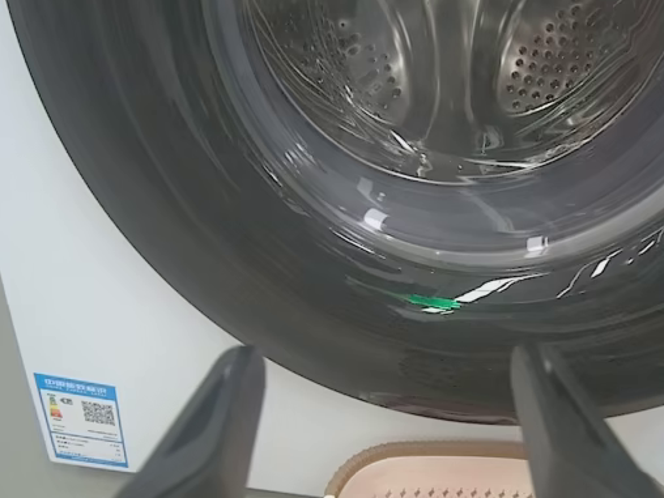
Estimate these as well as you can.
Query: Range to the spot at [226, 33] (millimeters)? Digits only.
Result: 387
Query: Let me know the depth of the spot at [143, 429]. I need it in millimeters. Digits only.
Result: 576
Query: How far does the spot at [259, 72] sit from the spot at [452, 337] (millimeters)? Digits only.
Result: 213
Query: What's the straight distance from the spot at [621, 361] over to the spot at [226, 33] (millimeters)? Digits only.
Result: 322
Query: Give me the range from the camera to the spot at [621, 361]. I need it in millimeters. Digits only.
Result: 399
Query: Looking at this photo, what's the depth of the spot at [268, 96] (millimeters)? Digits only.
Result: 409
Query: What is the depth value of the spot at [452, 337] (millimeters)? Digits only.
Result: 425
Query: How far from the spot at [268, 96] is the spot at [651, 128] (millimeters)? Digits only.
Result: 242
